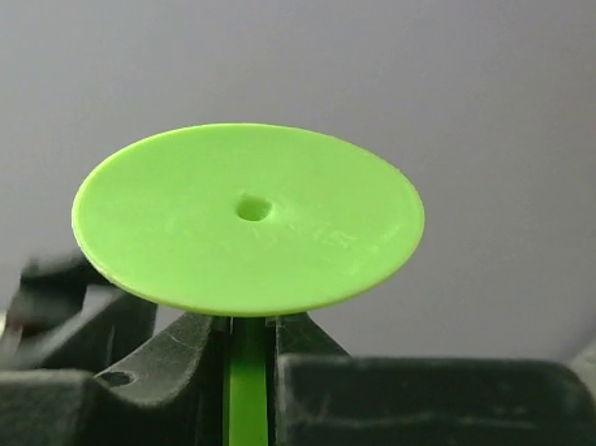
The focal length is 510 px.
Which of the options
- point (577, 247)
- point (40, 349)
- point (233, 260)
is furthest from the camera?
point (577, 247)

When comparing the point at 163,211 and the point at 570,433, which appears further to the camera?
the point at 163,211

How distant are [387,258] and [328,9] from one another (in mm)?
540

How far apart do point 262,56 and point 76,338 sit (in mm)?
399

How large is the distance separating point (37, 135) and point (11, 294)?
0.24 m

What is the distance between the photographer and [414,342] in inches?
29.10

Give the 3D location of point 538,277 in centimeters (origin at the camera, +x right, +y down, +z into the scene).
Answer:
(32.4, 7.4, 70.2)

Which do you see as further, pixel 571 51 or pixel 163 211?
pixel 571 51

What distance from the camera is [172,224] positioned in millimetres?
102

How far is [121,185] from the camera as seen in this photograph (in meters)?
0.11

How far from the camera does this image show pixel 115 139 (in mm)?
627

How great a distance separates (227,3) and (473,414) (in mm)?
608

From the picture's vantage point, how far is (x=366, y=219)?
0.359 feet

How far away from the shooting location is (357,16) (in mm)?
580

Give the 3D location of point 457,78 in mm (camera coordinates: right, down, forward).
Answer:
(187, -170, 606)

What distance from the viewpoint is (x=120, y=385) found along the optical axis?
0.07 m

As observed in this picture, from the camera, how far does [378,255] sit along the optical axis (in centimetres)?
9.9

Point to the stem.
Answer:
(250,433)
